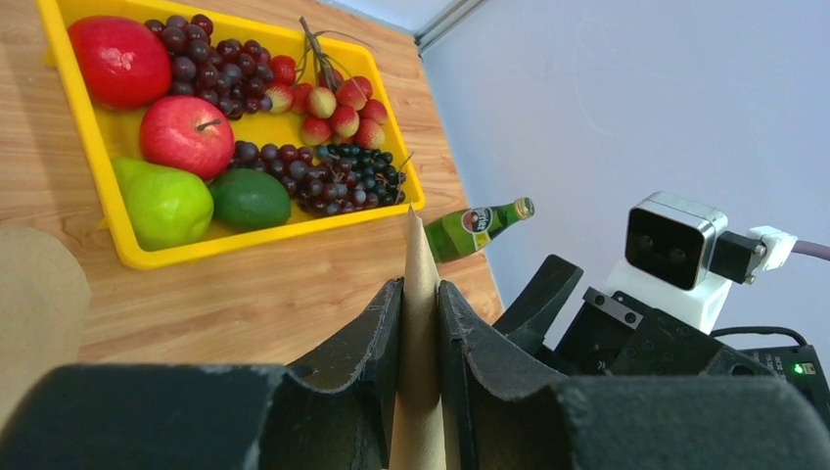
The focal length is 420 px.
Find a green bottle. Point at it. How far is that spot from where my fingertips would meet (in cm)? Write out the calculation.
Where the fingertips would meet: at (418, 288), depth ≈ 14.9 cm
Green bottle: at (459, 234), depth ≈ 58.3 cm
Ahead = object depth − fingertip depth = 58.3 − 14.9 = 43.4 cm
Right of the fingertips ≈ 5.2 cm
Down from the fingertips ≈ -2.4 cm
Straight-line distance = √(ahead² + right² + down²) = √(43.4² + 5.2² + (-2.4)²) = 43.8 cm
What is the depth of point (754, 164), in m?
0.580
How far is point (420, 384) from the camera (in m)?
0.122
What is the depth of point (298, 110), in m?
0.529
